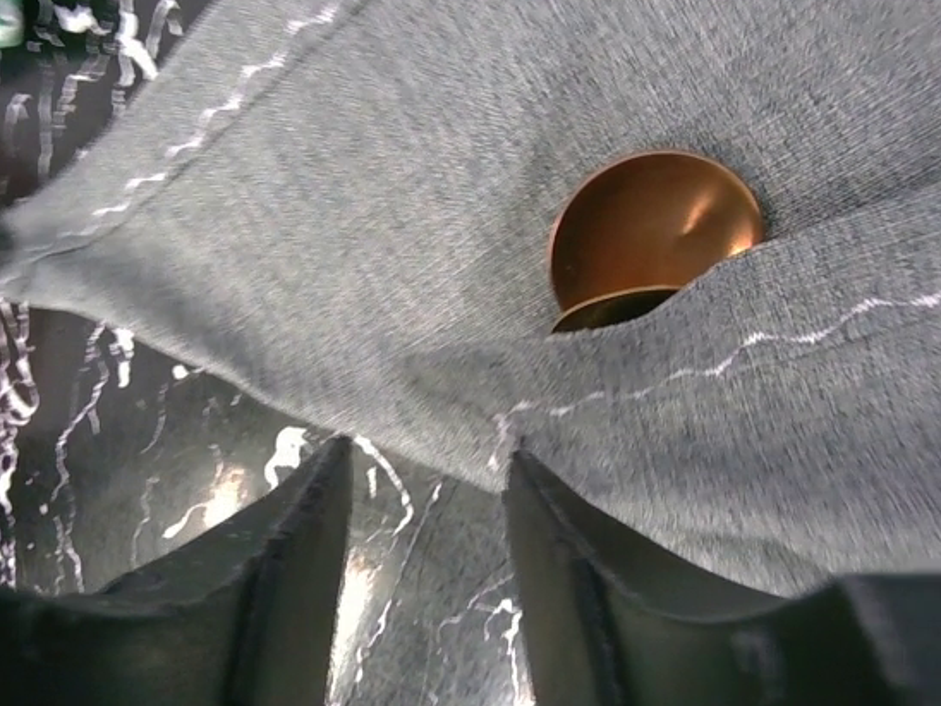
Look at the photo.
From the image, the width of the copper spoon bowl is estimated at 3 centimetres.
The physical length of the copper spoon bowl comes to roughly 5 centimetres.
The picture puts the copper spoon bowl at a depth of 16 centimetres.
